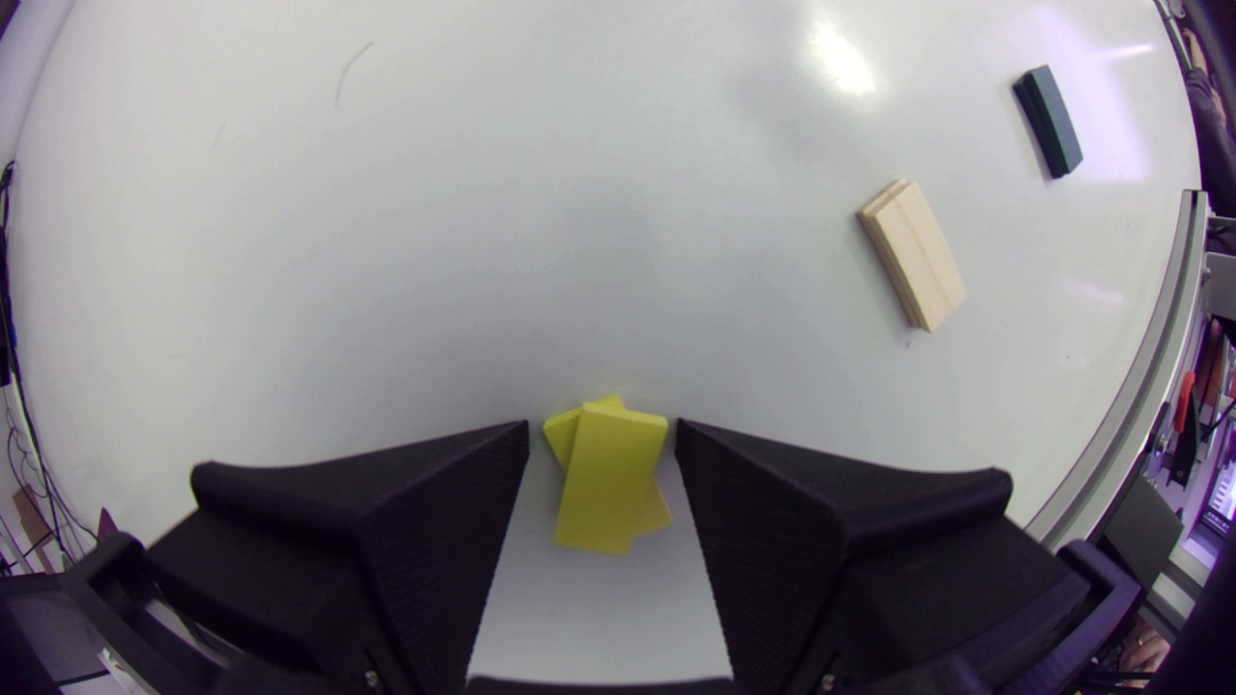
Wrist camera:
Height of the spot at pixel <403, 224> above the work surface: 0.000 metres.
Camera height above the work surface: 0.108 metres.
